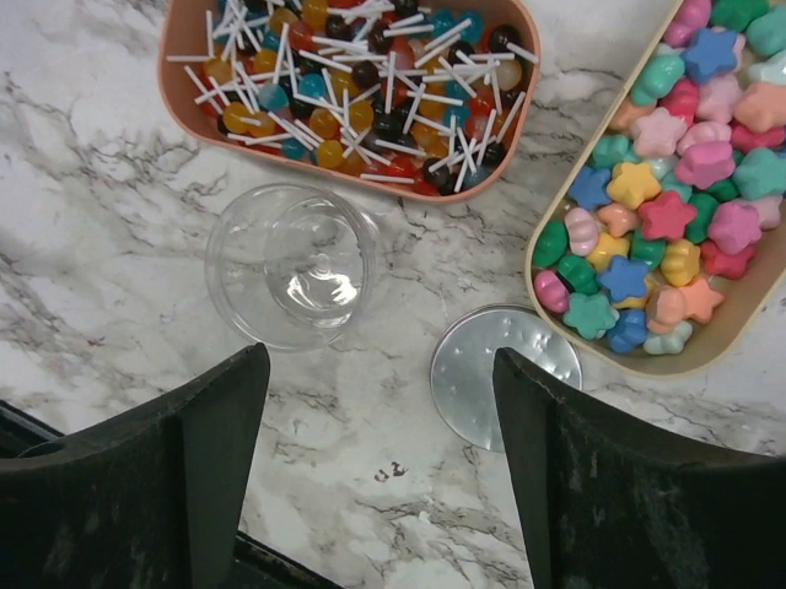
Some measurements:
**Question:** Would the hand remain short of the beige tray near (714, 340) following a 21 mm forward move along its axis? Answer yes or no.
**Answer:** yes

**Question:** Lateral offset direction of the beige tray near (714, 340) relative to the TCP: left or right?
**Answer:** right

